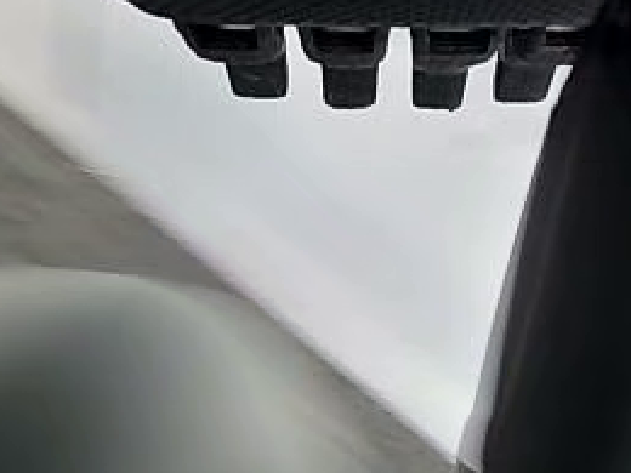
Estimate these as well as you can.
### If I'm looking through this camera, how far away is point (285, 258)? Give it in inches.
approximately 23.2 inches

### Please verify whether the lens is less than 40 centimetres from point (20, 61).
no

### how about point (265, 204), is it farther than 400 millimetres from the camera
yes

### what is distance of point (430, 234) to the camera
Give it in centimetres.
approximately 48.4 centimetres

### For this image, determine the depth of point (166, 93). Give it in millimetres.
approximately 550 millimetres

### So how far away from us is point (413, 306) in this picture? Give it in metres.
approximately 0.538 metres

